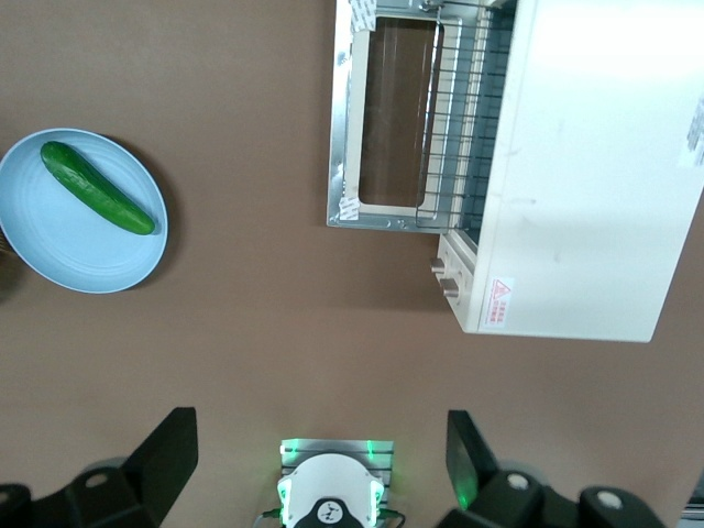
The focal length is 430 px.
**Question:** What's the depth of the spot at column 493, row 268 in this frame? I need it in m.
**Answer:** approximately 0.412 m

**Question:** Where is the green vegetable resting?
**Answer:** On the round plate

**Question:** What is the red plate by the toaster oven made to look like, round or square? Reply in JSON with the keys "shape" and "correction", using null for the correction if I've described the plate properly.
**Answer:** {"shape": "round", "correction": "The plate is light blue, not red."}

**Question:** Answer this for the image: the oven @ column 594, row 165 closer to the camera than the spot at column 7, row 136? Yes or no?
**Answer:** yes

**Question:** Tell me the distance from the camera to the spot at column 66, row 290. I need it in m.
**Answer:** approximately 0.626 m

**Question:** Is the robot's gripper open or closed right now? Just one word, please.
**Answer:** Open

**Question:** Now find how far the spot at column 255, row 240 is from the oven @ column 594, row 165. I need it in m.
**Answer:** approximately 0.431 m

